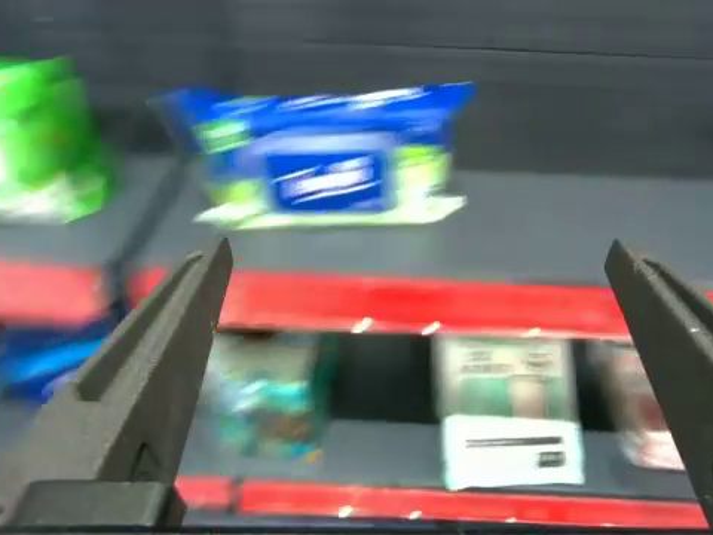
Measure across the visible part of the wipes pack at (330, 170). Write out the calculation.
Real span ≈ 9.7 cm
Edges: (327, 96), (333, 225)
Span in the image = √((333 - 327)² + (225 - 96)²) = 129 px
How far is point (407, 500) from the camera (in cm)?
63.1
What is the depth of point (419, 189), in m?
0.364
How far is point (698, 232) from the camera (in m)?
0.401
